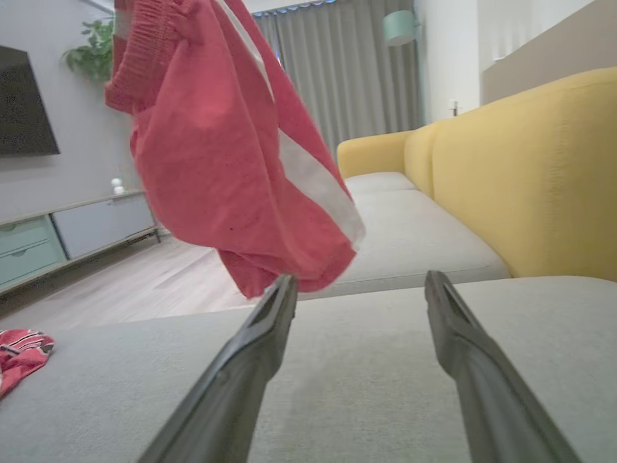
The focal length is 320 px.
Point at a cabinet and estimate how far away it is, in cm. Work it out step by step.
Pixel: (99, 222)
Opposite edges: (97, 202), (111, 243)
Size in the image = √((111 − 97)² + (243 − 202)²) = 43 px
Physical size ≈ 31.4 cm
Distance = focal length × physical size ÷ size in the image = 320 × 31.4 ÷ 43 = 233.7 cm
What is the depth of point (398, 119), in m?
3.506
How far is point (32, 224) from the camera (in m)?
1.810
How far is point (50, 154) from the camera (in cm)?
221.1
